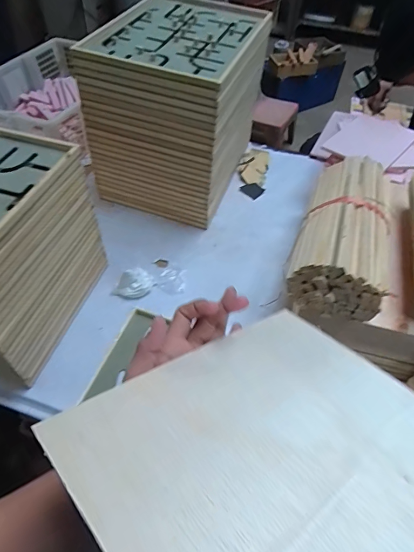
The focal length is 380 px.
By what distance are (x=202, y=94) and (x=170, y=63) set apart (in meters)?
0.127

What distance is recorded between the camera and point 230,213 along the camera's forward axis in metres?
0.998

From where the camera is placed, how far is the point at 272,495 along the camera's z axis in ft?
0.818

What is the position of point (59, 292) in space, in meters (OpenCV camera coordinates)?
(-0.270, 0.030, 0.684)

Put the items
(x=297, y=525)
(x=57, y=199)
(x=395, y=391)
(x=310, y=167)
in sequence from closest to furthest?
(x=297, y=525), (x=395, y=391), (x=57, y=199), (x=310, y=167)

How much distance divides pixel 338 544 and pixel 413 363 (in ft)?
1.653

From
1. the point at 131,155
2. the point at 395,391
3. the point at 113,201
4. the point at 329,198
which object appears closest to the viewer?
the point at 395,391

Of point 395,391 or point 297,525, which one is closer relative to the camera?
point 297,525

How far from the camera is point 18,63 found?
118.4cm

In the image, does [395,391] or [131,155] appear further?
[131,155]

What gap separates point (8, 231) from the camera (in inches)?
20.15

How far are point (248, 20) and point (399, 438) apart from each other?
2.999 ft

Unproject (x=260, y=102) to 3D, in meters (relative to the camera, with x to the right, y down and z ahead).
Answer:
(0.381, -1.226, 2.616)

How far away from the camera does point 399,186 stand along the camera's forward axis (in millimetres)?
838

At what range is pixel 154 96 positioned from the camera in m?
0.720

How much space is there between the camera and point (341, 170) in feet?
2.282

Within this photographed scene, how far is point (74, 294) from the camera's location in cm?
73.9

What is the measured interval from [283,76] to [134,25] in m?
1.986

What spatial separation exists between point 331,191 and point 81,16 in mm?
1472

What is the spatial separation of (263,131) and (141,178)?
2004 mm

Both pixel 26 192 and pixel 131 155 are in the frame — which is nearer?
pixel 26 192

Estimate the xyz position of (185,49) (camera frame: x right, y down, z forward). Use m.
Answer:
(-0.045, -0.468, 0.759)

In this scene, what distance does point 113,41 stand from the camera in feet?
2.519
